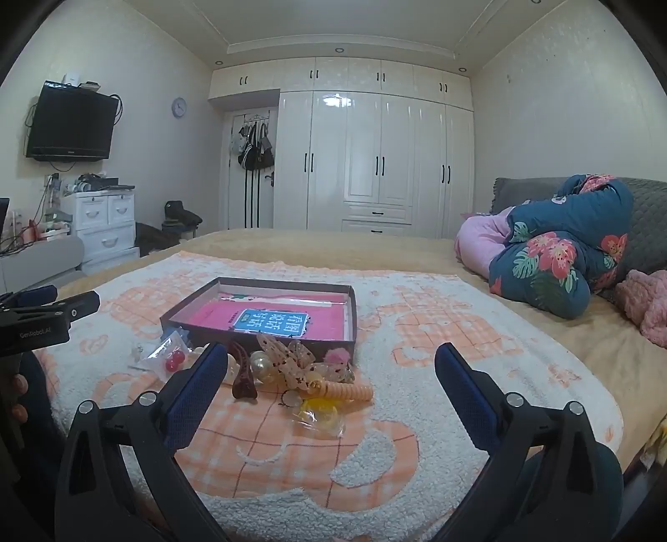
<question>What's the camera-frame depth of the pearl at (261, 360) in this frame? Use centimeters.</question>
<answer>28.1</answer>
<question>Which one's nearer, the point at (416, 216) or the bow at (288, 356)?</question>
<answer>bow at (288, 356)</answer>
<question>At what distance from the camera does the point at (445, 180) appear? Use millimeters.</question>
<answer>2651</answer>
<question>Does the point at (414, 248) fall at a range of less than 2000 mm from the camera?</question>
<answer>yes</answer>
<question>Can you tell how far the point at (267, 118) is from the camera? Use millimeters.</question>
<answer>2981</answer>
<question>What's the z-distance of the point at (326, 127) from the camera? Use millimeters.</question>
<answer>2578</answer>
